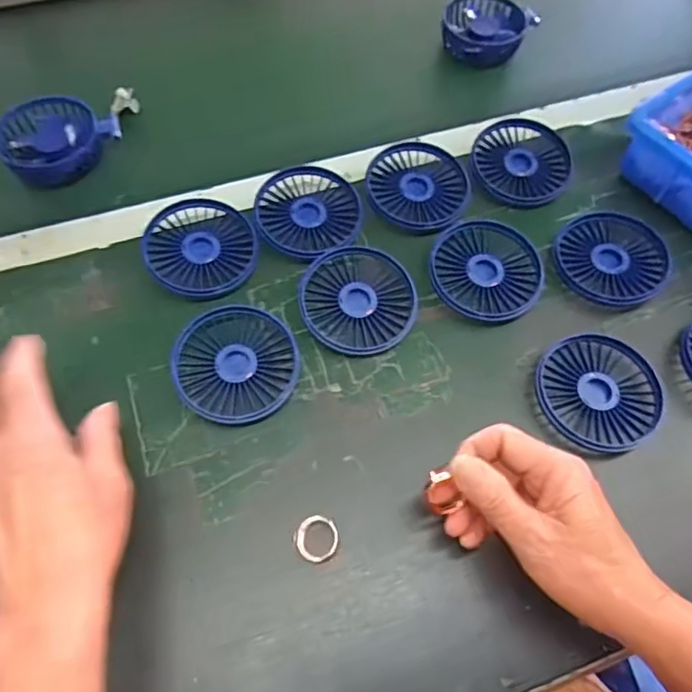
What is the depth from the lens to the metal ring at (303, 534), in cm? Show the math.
Edges: (316, 514), (316, 564)
True span across the view ≈ 3.1 cm
Apparent span = 564 - 514 = 50 px
Focal length ≈ 580 px
Depth = focal length * true span / apparent span = 580 * 3.1 / 50 = 36.0 cm
